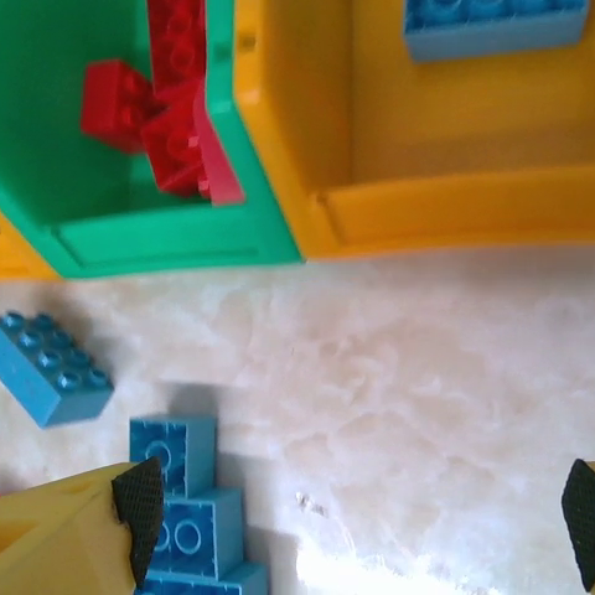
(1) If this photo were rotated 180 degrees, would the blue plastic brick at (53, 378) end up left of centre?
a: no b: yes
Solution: a
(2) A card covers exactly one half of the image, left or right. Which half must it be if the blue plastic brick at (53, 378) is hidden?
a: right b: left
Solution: b
